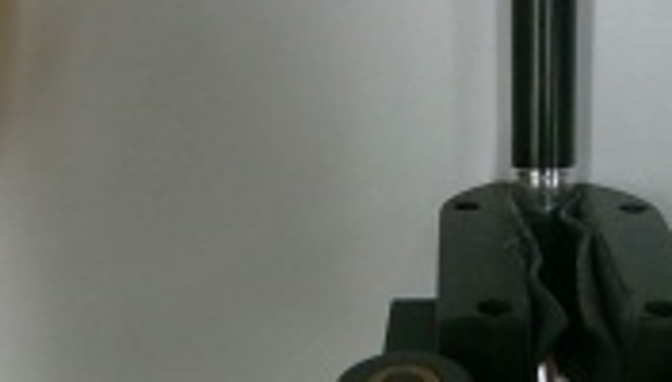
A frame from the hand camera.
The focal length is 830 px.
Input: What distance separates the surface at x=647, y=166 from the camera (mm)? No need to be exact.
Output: 94 millimetres
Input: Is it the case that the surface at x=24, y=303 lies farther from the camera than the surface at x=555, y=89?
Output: yes
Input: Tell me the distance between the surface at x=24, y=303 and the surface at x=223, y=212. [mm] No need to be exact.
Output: 33 millimetres
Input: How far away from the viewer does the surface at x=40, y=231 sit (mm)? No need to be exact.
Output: 118 millimetres
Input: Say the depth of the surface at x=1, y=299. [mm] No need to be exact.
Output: 122 millimetres
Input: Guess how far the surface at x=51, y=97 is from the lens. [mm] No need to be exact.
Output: 113 millimetres
